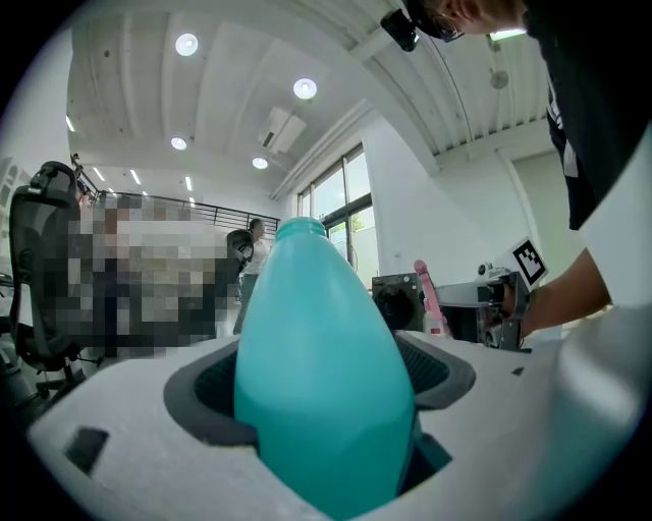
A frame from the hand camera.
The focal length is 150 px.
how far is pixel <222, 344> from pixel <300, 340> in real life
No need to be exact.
About 2 inches

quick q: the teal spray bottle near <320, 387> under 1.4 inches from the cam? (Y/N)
N

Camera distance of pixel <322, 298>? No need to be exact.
About 3 inches

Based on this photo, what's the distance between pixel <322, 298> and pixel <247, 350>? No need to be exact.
About 2 inches

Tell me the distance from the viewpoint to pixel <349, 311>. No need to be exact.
About 3 inches

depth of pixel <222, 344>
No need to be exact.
About 3 inches

